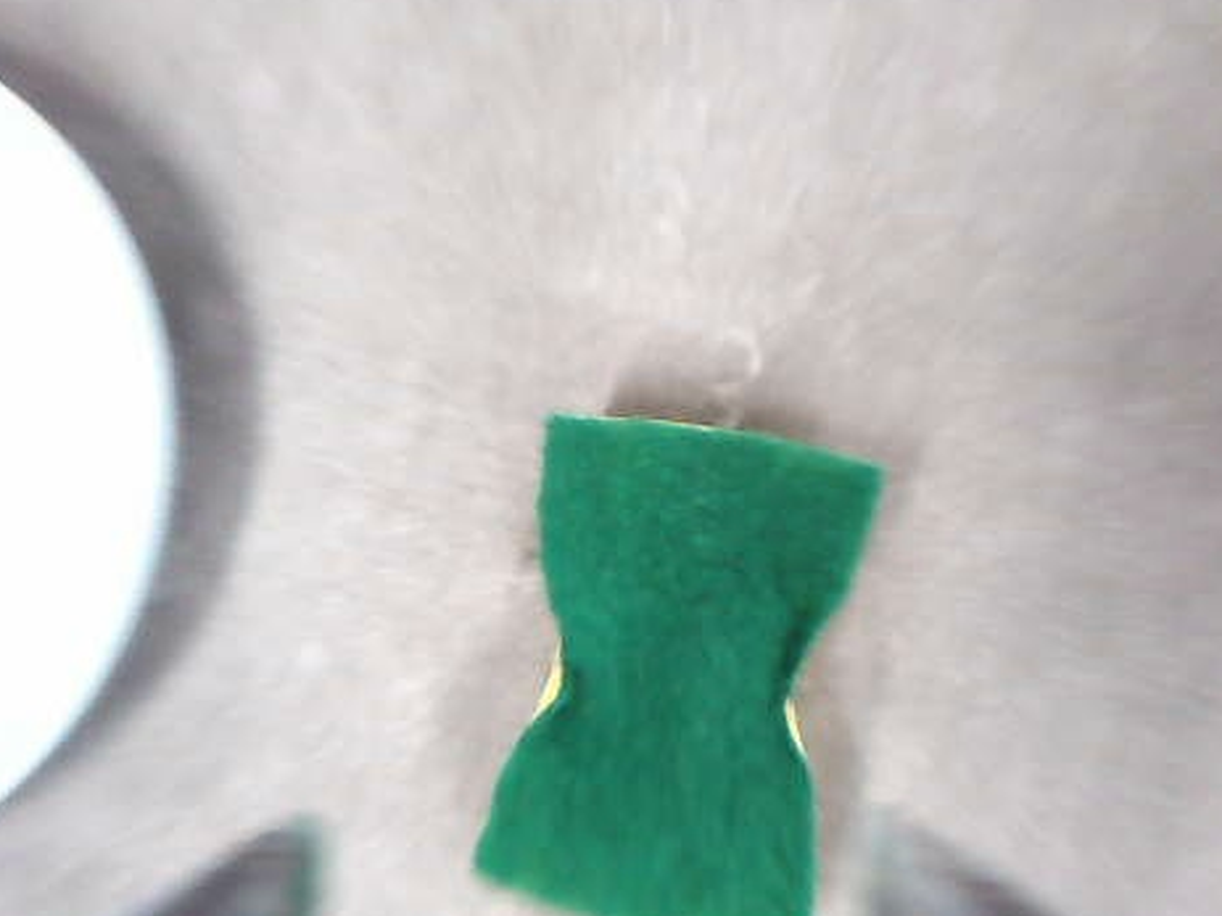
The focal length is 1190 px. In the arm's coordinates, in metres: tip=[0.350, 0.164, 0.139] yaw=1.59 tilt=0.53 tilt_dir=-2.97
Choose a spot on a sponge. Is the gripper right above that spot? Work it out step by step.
Sponge: pixel (589, 867)
Where the gripper would land: (634, 823)
Error right in the image ≈ -0.009 m
Error up in the image ≈ -0.009 m
Image right, in the arm's axes = (cos(yaw), sin(yaw)) = (cos(1.59), sin(1.59)) = (-0.019, 1.000)
Image up, in the arm's axes = (-sin(yaw), cos(yaw)) = (-1.000, -0.019)
Move = error right × image right + error up × image up = -0.009 × (-0.019, 1.000) + (-0.009) × (-1.000, -0.019) = (0.009, -0.009) m
New position = tip + move = (0.350, 0.164) + (0.009, -0.009) = (0.359, 0.155) m
Distance to move = √(0.009² + (-0.009)²) = 0.013 m
Lined up (within 0.02 m)? 0.013 < 0.02, so yes
